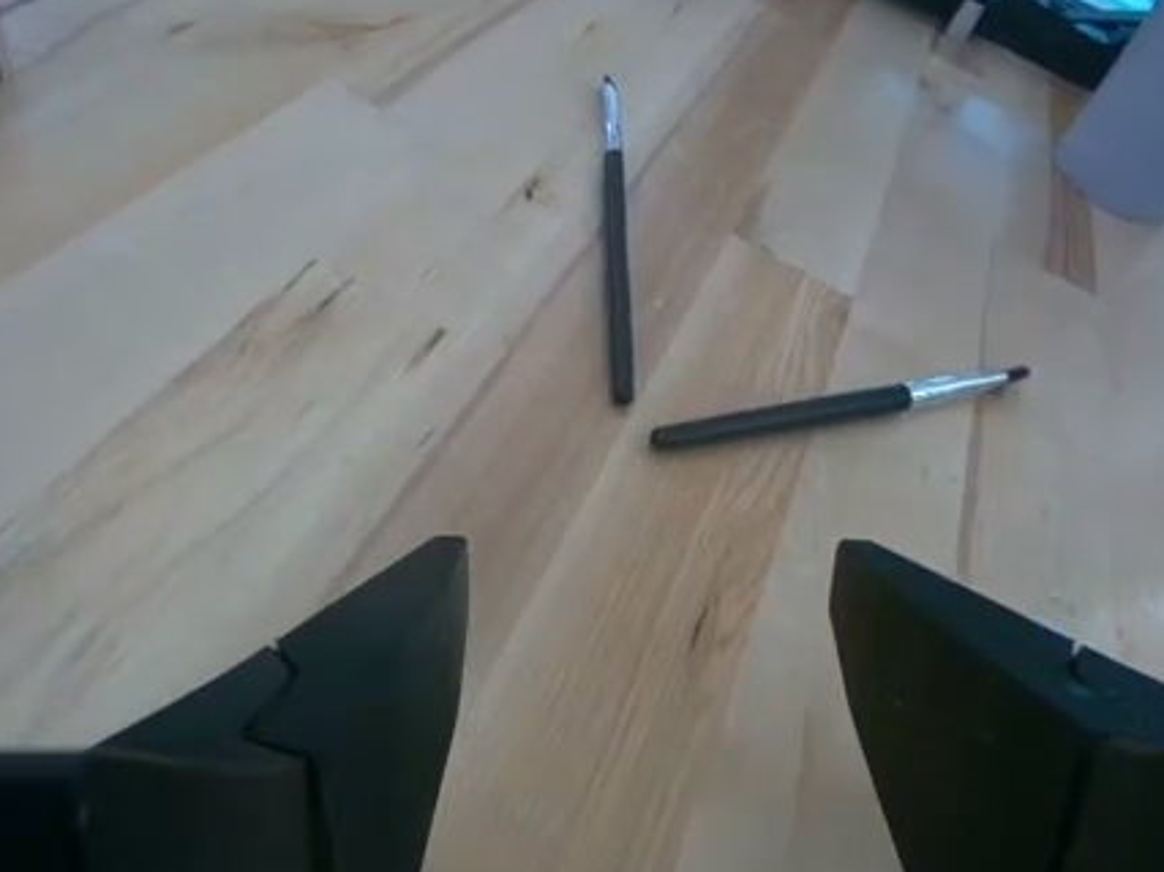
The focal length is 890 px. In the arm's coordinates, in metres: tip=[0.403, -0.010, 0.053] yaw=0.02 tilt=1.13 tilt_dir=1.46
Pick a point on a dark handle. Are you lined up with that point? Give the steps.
Dark handle: at (851, 407)
Going straight down, the gripper lands at: (526, 773)
Gap right in the picture ≈ 0.082 m
Gap up in the picture ≈ 0.102 m
Picture right, in the arm's axes = (cos(yaw), sin(yaw)) = (cos(0.02), sin(0.02)) = (1.000, 0.020)
Picture up, in the arm's axes = (-sin(yaw), cos(yaw)) = (-0.020, 1.000)
Move = gap right × picture right + gap up × picture up = 0.082 × (1.000, 0.020) + 0.102 × (-0.020, 1.000) = (0.080, 0.104) m
New position = tip + move = (0.403, -0.010) + (0.080, 0.104) = (0.483, 0.094) m
Length of the move = √(0.080² + 0.104²) = 0.131 m
Lined up (within 0.02 m)? 0.131 ≥ 0.02, so no
